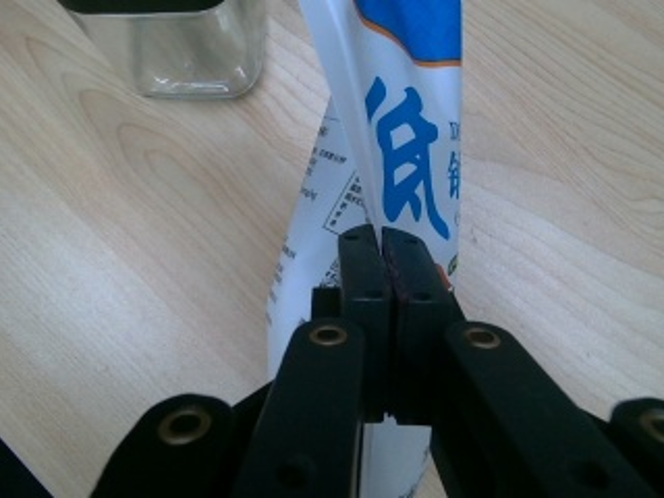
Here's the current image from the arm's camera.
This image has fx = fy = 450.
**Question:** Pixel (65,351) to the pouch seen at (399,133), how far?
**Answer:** 7.4 inches

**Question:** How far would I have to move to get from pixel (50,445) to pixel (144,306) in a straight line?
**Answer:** 2.8 inches

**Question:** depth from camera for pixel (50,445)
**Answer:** 7.9 inches

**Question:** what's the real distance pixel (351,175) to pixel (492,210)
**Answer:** 5.2 inches

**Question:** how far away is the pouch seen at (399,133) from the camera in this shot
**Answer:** 4.4 inches

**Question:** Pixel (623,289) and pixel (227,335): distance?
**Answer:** 7.5 inches

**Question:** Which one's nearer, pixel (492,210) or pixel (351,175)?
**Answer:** pixel (351,175)

